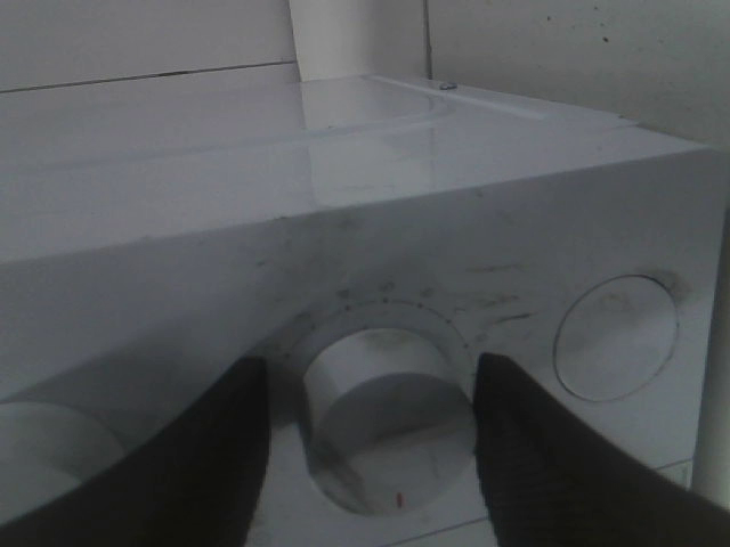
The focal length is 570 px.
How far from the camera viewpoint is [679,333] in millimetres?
150

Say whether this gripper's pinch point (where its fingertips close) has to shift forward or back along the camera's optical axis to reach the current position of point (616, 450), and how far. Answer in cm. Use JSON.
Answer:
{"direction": "back", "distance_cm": 3.8}

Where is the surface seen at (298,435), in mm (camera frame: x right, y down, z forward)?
(-15, 43, 133)

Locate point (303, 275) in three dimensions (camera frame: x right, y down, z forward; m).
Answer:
(-0.013, 0.005, 0.120)

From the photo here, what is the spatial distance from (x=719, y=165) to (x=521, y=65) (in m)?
0.146

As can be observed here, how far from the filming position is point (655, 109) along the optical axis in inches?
7.31

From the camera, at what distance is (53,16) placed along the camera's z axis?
2.538ft

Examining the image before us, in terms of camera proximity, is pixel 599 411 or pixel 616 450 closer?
pixel 616 450

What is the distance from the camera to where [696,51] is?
0.165 metres

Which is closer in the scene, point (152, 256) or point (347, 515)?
point (152, 256)

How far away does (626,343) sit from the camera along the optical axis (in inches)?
5.80

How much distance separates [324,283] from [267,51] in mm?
801

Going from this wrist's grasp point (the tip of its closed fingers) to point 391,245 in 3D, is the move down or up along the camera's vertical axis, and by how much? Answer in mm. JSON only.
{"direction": "up", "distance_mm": 33}

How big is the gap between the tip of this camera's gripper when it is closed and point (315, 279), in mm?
27

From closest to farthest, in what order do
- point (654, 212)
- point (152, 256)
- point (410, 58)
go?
point (152, 256) → point (654, 212) → point (410, 58)

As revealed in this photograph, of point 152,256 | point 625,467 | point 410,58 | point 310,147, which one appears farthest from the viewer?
point 410,58

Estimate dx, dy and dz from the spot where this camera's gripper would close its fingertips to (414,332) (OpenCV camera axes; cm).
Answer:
(1.1, -1.3, 1.0)

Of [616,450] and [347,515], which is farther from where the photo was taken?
[347,515]

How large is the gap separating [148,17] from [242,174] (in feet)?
2.516

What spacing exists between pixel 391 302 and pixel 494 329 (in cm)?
2.7

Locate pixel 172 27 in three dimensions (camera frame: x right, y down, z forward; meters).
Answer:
(-0.271, -0.316, 0.811)

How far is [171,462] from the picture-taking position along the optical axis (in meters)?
0.078

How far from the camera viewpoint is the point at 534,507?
8.6 cm

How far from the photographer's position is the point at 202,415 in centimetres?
9.1

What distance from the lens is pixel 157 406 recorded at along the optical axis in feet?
0.399

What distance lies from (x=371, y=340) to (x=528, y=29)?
193 mm

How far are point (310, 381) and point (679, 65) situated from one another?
0.144 metres
